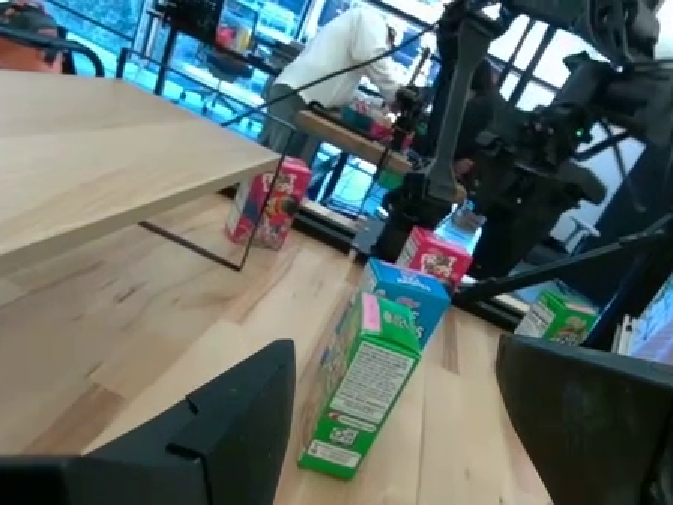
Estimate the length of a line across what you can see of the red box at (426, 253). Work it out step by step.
True size ≈ 8.3 cm
Endpoints: (405, 243), (464, 273)
Apparent size = sqrt((464 - 405)^2 + (273 - 243)^2) = 66 px
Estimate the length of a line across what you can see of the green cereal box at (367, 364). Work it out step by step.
True size ≈ 13.6 cm
Endpoints: (318, 471), (397, 302)
Apparent size = sqrt((397 - 318)^2 + (471 - 302)^2) = 187 px
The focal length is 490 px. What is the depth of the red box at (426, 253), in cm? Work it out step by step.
Distance = focal length * true size / apparent size = 490 * 8.3 / 66 = 61.6 cm
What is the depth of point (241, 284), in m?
0.556
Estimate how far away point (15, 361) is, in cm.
33.0
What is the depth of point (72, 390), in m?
0.330
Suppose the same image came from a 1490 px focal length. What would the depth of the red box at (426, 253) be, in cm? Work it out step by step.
Distance = focal length * true size / apparent size = 1490 * 8.3 / 66 = 187.4 cm
